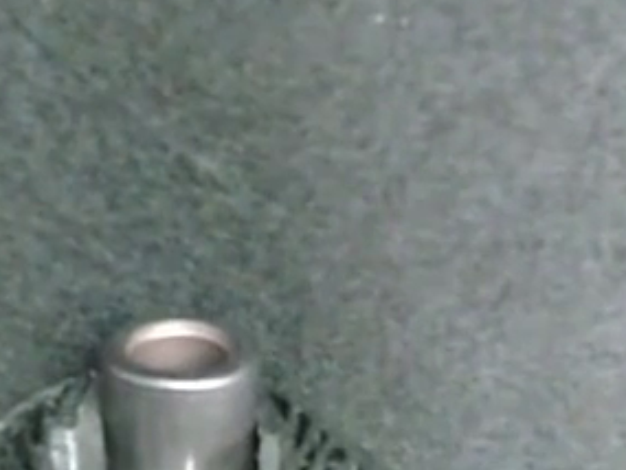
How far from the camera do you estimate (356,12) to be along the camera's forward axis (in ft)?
0.408

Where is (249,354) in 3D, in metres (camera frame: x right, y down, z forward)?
(-0.008, 0.015, 0.121)

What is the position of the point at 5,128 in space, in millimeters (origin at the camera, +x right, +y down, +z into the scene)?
(-40, -14, 128)

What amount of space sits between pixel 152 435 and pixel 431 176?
4.9 centimetres

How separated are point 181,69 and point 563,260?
56 millimetres

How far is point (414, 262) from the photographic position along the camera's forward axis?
136 mm

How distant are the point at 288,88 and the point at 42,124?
32mm

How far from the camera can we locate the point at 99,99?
127mm

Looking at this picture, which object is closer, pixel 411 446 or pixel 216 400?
pixel 216 400

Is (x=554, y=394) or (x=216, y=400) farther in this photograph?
(x=554, y=394)

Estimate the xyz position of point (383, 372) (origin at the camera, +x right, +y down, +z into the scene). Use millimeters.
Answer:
(10, 19, 142)

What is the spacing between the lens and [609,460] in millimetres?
147

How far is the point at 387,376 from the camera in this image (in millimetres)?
142

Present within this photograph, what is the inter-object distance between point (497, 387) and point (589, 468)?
0.061 ft

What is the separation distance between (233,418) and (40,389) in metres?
0.038

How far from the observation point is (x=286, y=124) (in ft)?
0.423

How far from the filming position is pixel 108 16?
4.86 inches

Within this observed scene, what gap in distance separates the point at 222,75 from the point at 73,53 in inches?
0.76

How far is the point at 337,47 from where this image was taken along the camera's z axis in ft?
0.413

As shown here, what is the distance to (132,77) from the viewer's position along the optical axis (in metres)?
0.126
